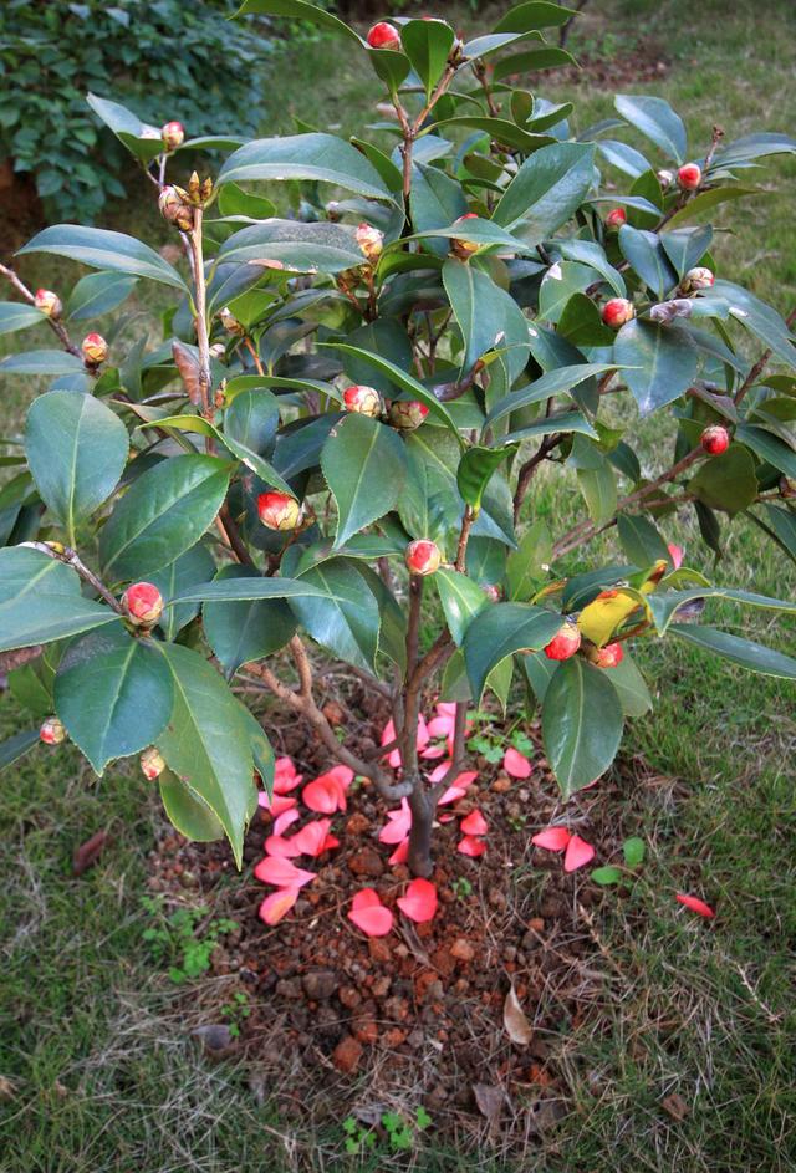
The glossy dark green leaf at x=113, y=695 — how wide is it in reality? It measures about 5.2 cm.
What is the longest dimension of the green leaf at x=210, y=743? Maybe 10.7 cm.
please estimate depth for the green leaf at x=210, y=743 The green leaf at x=210, y=743 sits about 63.9 cm away.
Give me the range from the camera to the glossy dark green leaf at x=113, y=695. I'd say 60.6 cm.
